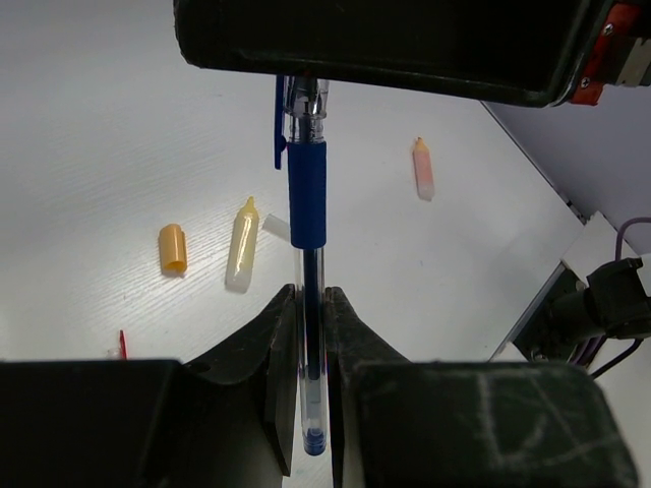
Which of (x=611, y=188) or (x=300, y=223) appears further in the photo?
(x=611, y=188)

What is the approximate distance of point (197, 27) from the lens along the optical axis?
0.253ft

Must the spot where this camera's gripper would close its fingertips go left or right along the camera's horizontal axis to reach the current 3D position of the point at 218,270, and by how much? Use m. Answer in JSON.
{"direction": "left", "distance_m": 0.101}

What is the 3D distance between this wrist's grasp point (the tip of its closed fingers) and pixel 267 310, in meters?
0.037

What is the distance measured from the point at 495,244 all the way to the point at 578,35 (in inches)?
20.94

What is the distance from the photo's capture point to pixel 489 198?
0.613 meters

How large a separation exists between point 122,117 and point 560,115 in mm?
692

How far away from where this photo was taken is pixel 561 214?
0.682 meters

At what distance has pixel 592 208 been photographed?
0.728 m

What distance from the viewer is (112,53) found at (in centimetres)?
43.6

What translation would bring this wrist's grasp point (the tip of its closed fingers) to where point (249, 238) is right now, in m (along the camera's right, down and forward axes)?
(-0.075, -0.028, 0.259)

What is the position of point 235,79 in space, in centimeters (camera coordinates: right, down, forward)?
(-11.7, -21.3, 49.6)

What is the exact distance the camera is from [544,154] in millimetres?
740

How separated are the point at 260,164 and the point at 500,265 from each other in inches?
14.16

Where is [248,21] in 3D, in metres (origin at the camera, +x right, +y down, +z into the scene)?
(-0.016, -0.045, 0.078)

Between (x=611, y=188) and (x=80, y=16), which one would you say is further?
(x=611, y=188)

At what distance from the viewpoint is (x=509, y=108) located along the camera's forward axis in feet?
2.452

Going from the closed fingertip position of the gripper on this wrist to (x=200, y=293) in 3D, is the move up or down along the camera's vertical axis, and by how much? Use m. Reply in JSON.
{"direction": "down", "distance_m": 0.024}

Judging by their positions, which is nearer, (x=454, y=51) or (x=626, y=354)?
(x=454, y=51)

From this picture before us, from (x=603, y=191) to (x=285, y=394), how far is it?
0.798 meters

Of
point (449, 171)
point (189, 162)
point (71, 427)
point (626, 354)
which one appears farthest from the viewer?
point (449, 171)

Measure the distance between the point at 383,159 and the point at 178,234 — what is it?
30.2 centimetres

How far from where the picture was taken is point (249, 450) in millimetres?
65

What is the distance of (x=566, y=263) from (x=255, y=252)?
1.629 feet

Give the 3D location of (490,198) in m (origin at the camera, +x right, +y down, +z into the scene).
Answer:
(0.252, -0.079, 0.615)

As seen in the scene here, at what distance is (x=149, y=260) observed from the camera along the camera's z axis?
0.363 meters

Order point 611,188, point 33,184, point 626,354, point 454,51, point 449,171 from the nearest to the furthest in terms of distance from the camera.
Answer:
point 454,51, point 33,184, point 626,354, point 449,171, point 611,188
